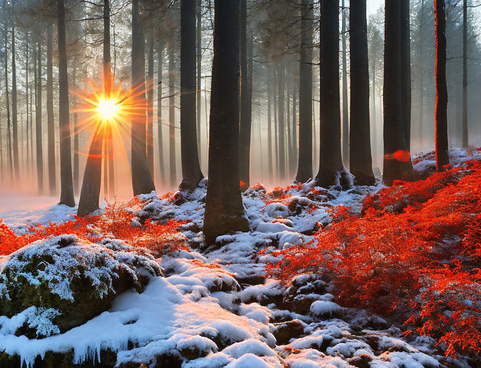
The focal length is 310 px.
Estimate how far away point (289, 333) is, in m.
3.21
